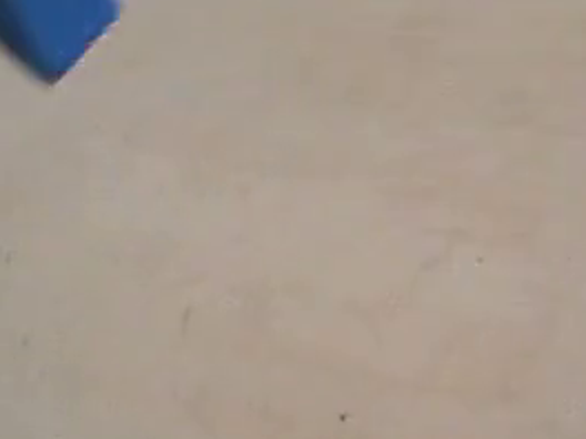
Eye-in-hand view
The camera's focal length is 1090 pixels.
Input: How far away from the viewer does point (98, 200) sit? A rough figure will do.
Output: Around 55 cm.
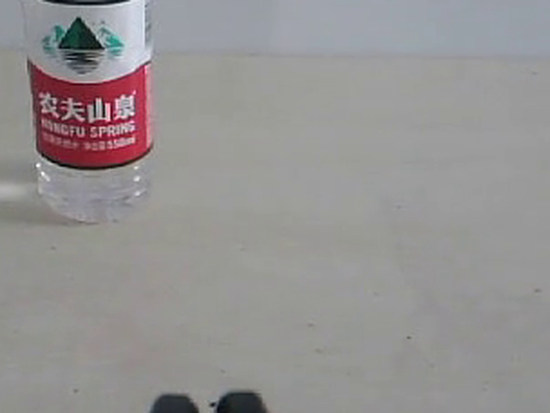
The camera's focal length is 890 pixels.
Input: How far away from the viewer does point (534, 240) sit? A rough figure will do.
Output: Around 49 cm.
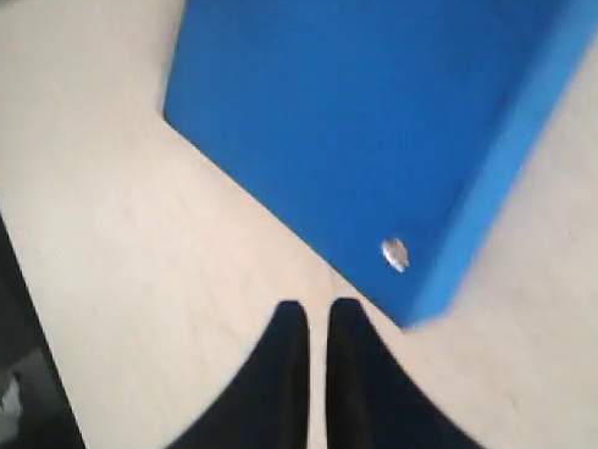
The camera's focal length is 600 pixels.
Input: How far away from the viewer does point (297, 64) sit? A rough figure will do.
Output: Around 19 cm.
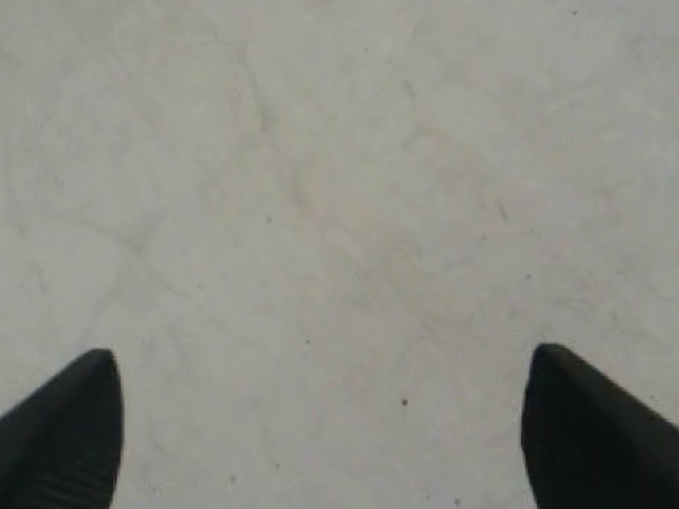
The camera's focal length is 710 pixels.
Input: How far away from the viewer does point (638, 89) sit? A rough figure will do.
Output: Around 17 cm.
